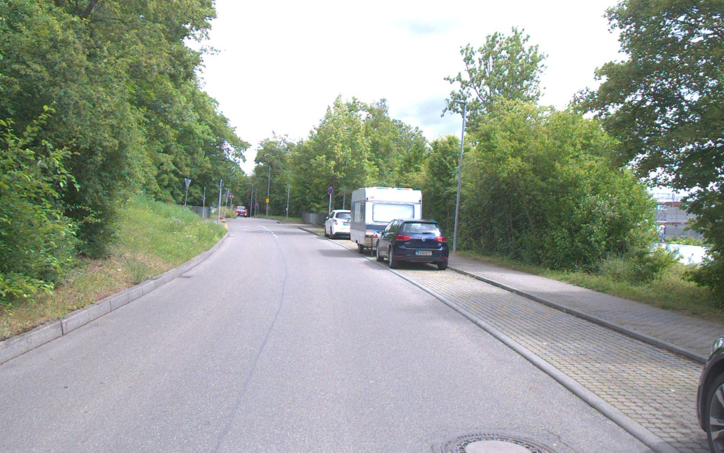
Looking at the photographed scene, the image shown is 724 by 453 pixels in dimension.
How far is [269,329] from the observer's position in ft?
31.3

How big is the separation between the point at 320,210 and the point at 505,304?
57084 millimetres

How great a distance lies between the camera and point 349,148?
4411 cm

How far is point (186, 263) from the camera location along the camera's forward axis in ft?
59.8

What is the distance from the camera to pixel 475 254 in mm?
26115

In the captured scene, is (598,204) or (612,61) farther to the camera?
(598,204)

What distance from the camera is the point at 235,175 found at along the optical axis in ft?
220

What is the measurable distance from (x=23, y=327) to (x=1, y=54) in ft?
10.9

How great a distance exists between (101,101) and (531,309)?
311 inches

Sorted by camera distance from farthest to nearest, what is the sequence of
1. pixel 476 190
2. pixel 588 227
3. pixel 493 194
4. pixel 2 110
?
pixel 476 190 > pixel 493 194 > pixel 588 227 > pixel 2 110

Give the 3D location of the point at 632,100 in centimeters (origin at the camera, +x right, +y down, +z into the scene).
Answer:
(485, -214, 1194)

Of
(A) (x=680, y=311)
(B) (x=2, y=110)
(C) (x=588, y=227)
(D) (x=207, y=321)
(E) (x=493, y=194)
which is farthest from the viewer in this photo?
(E) (x=493, y=194)

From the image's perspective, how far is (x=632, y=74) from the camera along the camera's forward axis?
36.7 feet

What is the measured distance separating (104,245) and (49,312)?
5377 mm

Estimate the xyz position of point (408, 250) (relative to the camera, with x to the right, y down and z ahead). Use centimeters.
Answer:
(137, 66, 1964)

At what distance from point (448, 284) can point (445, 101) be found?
5294 cm

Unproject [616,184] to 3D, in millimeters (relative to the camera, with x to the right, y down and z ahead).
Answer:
(7057, -1109, 18528)

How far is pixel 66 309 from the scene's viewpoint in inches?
363

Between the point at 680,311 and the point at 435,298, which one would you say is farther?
the point at 435,298

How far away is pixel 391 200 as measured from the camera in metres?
25.1

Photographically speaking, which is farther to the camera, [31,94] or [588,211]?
[588,211]

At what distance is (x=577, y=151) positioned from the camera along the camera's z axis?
19.2 metres

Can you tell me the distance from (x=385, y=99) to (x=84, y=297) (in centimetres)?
6056
